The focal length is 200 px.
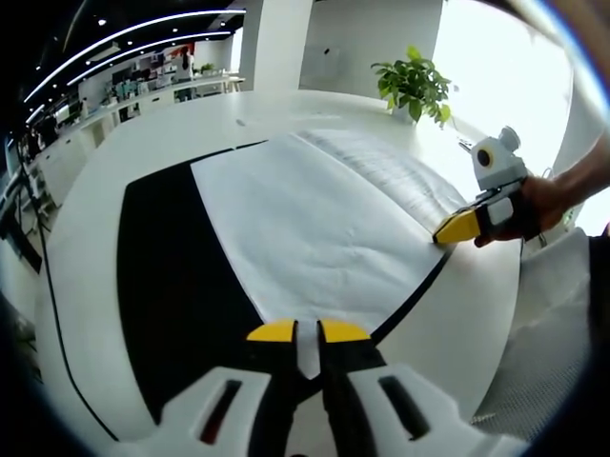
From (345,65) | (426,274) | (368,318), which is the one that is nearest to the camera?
(368,318)

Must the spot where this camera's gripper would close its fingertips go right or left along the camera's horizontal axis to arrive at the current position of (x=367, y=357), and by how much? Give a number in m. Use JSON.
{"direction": "right", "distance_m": 0.021}

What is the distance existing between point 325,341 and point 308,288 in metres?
0.058

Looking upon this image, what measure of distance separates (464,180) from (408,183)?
10.07 inches

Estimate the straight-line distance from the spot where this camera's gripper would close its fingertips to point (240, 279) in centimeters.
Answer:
6.1

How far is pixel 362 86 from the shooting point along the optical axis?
222.8cm

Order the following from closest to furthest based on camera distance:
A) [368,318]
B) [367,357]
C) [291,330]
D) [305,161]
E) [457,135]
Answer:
[367,357] → [291,330] → [368,318] → [305,161] → [457,135]

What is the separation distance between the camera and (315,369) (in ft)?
0.331

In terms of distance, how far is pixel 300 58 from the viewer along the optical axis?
2.106 metres

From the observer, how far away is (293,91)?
2.758 ft

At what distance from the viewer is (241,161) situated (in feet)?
0.838

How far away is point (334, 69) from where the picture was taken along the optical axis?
2.351m

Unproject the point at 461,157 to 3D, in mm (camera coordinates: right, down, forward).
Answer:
(552, -255, 529)

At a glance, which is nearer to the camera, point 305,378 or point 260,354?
point 260,354

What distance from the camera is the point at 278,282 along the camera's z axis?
0.464 feet

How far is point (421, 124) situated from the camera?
2.674 feet

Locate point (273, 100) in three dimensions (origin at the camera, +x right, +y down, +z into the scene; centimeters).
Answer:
(-12.5, -46.6, 61.5)

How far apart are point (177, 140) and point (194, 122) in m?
0.128

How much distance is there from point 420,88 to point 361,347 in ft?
2.911

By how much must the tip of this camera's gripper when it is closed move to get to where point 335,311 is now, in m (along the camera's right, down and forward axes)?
(0.015, -0.001, 0.013)

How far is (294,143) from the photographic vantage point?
0.299m

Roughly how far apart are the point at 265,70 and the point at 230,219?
110.66 inches

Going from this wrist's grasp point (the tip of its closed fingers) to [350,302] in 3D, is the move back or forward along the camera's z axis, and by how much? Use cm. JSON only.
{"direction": "forward", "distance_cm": 1.9}

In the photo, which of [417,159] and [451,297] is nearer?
[451,297]

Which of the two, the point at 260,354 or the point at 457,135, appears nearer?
the point at 260,354

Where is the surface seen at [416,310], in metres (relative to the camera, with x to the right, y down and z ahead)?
(0.088, 0.067, 0.136)
